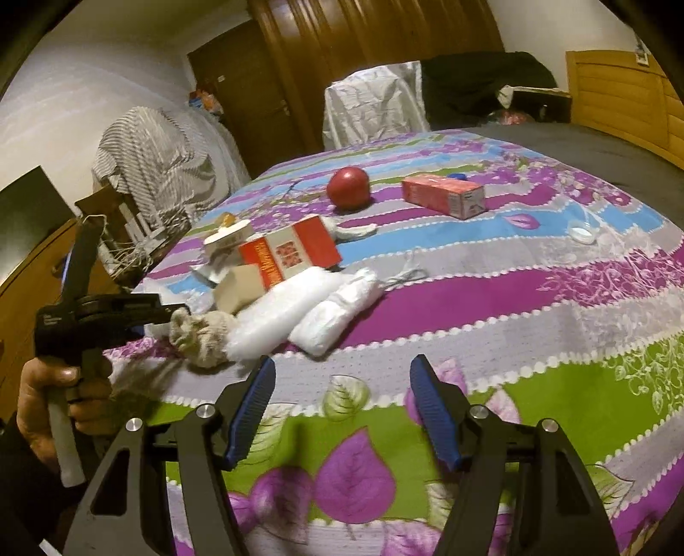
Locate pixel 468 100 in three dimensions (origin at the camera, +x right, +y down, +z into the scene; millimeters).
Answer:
(752, -1136, 1110)

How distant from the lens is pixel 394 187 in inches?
17.72

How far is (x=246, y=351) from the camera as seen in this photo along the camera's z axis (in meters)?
0.168

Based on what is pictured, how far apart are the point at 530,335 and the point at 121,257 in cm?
152.0

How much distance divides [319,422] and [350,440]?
21mm

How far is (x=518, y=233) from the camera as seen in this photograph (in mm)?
231

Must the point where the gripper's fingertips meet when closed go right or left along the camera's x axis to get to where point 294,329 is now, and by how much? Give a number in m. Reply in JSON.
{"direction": "left", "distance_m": 0.034}

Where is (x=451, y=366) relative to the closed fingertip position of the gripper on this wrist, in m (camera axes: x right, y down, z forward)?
(0.060, 0.005, 0.004)

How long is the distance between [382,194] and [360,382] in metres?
0.366

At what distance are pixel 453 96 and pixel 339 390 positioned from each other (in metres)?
1.749

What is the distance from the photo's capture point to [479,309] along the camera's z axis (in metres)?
0.165

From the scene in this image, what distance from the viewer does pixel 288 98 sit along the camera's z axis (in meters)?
1.574

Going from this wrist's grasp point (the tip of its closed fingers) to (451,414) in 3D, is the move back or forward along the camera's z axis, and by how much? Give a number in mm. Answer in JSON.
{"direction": "back", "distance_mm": 55}

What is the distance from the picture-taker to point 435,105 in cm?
124.0

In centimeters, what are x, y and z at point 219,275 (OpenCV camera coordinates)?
(-12.4, -1.8, 24.8)

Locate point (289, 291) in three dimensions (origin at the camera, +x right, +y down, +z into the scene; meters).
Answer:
(-0.039, -0.001, 0.198)

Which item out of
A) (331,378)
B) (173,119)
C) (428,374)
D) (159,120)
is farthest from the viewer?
(173,119)

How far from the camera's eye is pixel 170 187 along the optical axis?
3.697 feet

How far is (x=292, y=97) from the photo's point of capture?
157.1 centimetres

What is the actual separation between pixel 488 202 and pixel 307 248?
0.255 meters

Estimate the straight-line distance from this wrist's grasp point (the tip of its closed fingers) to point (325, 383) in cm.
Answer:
3.1

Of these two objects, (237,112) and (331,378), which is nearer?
(331,378)

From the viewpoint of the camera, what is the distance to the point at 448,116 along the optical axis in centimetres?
122.0

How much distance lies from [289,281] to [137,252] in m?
1.265

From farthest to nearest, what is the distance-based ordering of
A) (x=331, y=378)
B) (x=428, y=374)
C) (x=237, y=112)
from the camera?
(x=237, y=112) → (x=331, y=378) → (x=428, y=374)

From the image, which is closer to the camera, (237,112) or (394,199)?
(394,199)

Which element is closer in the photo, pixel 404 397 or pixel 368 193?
pixel 404 397
